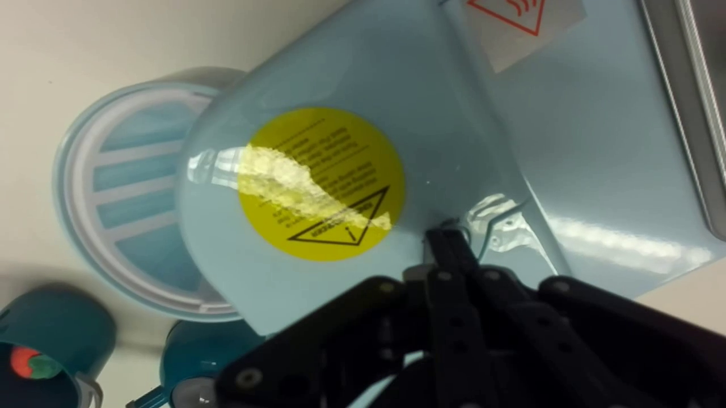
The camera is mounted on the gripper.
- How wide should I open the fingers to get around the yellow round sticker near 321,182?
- 6 centimeters
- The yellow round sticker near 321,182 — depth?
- I'd say 16 centimeters.
